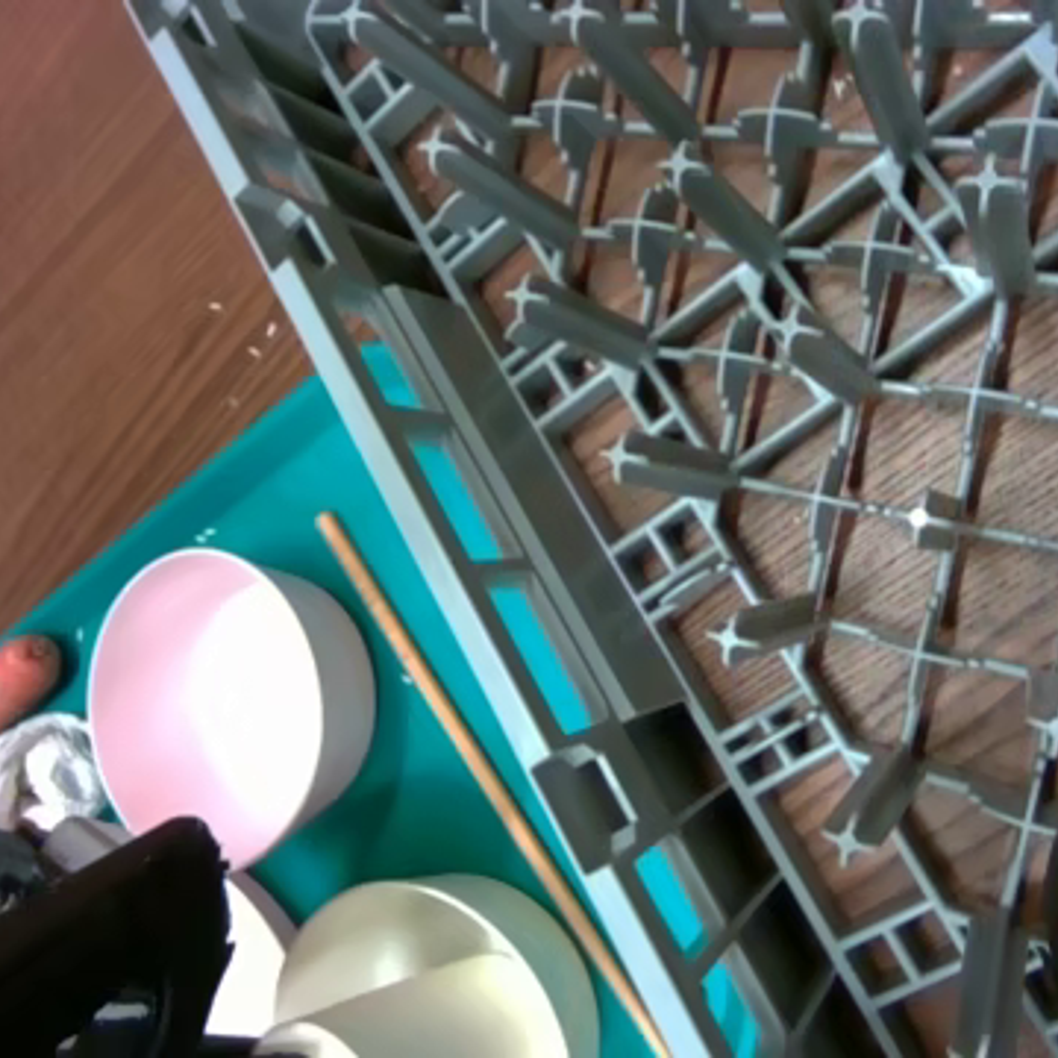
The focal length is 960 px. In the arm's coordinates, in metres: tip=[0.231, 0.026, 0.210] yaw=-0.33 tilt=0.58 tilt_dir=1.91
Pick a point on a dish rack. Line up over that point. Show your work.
Dish rack: at (665, 348)
Spot straight below the gripper: (900, 650)
Offset right in the image ≈ -0.074 m
Offset up in the image ≈ 0.097 m
Image right, in the arm's axes = (cos(yaw), sin(yaw)) = (cos(-0.33), sin(-0.33)) = (0.946, -0.324)
Image up, in the arm's axes = (-sin(yaw), cos(yaw)) = (0.324, 0.946)
Move = offset right × image right + offset up × image up = -0.074 × (0.946, -0.324) + 0.097 × (0.324, 0.946) = (-0.039, 0.116) m
New position = tip + move = (0.231, 0.026) + (-0.039, 0.116) = (0.192, 0.142) m
Length of the move = √((-0.039)² + 0.116²) = 0.122 m
Lined up already (within 0.02 m)? 0.122 ≥ 0.02, so no
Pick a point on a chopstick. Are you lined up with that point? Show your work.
Chopstick: at (380, 606)
Spot straight below the gripper: (900, 650)
Offset right in the image ≈ -0.197 m
Offset up in the image ≈ 0.008 m
Image right, in the arm's axes = (cos(yaw), sin(yaw)) = (cos(-0.33), sin(-0.33)) = (0.946, -0.324)
Image up, in the arm's axes = (-sin(yaw), cos(yaw)) = (0.324, 0.946)
Move = offset right × image right + offset up × image up = -0.197 × (0.946, -0.324) + 0.008 × (0.324, 0.946) = (-0.184, 0.071) m
New position = tip + move = (0.231, 0.026) + (-0.184, 0.071) = (0.047, 0.097) m
Length of the move = √((-0.184)² + 0.071²) = 0.197 m
Lined up (within 0.02 m)? 0.197 ≥ 0.02, so no
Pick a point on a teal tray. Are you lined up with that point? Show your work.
Teal tray: at (412, 824)
Spot straight below the gripper: (900, 650)
Offset right in the image ≈ -0.185 m
Offset up in the image ≈ -0.077 m
Image right, in the arm's axes = (cos(yaw), sin(yaw)) = (cos(-0.33), sin(-0.33)) = (0.946, -0.324)
Image up, in the arm's axes = (-sin(yaw), cos(yaw)) = (0.324, 0.946)
Move = offset right × image right + offset up × image up = -0.185 × (0.946, -0.324) + (-0.077) × (0.324, 0.946) = (-0.200, -0.013) m
New position = tip + move = (0.231, 0.026) + (-0.200, -0.013) = (0.031, 0.013) m
Length of the move = √((-0.200)² + (-0.013)²) = 0.200 m
Lined up (within 0.02 m)? 0.200 ≥ 0.02, so no
